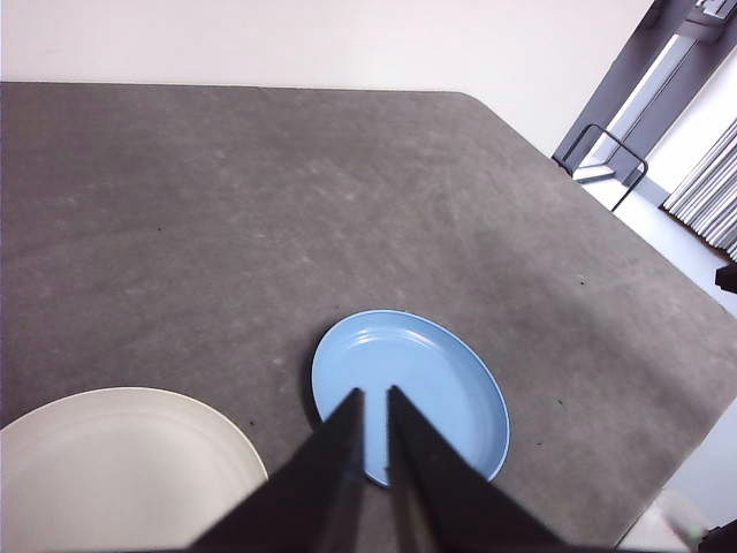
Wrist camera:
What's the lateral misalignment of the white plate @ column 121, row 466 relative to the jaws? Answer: 185 millimetres to the left
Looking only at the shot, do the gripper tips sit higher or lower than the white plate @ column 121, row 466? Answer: higher
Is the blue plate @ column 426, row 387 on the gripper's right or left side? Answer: right
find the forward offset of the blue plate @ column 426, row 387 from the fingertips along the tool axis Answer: 348 millimetres
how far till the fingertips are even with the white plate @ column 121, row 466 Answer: 202 millimetres
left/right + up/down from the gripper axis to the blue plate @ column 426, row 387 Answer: 49 millimetres to the right / 217 millimetres down
